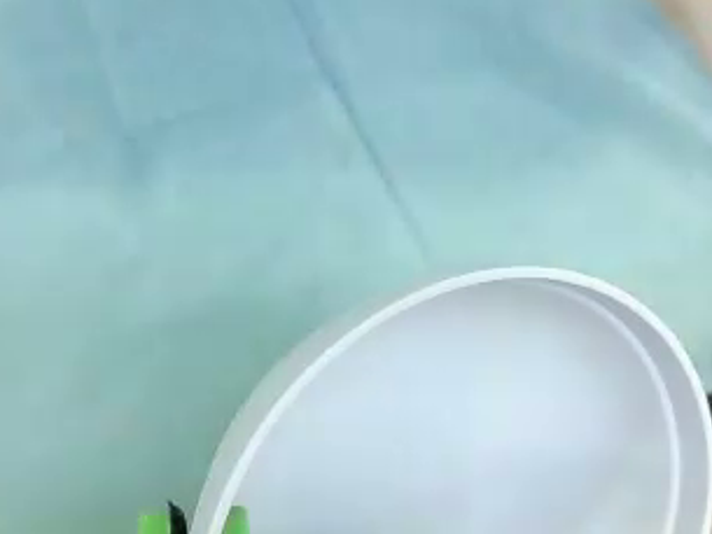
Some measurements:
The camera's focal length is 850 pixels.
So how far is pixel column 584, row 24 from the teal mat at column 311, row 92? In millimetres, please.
165
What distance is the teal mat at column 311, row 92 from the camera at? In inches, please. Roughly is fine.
16
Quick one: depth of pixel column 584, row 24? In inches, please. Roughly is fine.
18
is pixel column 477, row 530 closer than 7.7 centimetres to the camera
no
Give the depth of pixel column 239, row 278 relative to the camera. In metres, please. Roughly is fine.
0.37
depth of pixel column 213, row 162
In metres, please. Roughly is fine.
0.39
